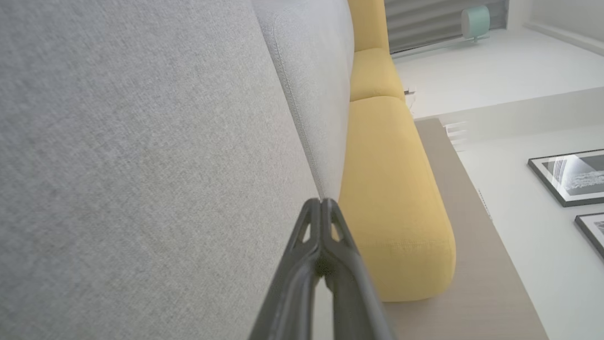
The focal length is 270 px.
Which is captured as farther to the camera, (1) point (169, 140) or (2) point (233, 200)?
(2) point (233, 200)

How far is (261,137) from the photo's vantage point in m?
0.288

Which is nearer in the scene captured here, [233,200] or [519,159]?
[233,200]

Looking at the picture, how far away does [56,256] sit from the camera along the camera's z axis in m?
0.112

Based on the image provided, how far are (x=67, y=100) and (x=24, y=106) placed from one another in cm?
1.6

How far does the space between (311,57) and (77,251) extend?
633 millimetres

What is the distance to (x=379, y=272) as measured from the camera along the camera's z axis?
779mm

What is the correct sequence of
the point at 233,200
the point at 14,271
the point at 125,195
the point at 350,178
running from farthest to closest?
the point at 350,178 → the point at 233,200 → the point at 125,195 → the point at 14,271

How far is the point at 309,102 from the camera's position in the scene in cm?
63.2

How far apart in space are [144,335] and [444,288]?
0.900 metres

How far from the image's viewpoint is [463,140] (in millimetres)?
1918

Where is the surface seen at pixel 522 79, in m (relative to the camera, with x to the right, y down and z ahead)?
(1.662, -0.683, 1.939)

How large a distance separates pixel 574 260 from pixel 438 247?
870 millimetres

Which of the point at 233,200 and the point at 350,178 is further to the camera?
the point at 350,178

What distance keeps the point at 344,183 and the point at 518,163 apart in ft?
4.520

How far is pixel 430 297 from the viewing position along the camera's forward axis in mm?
871

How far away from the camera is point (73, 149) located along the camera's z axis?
0.123 m

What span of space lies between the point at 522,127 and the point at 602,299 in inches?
49.84

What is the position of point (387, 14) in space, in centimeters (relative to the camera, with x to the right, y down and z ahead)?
(102.9, -187.1, 327.3)

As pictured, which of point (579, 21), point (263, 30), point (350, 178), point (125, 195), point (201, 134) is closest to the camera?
point (125, 195)

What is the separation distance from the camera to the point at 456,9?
3121mm

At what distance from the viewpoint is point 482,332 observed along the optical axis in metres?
0.738

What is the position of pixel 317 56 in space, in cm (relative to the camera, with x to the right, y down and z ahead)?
(4.2, -29.4, 71.8)
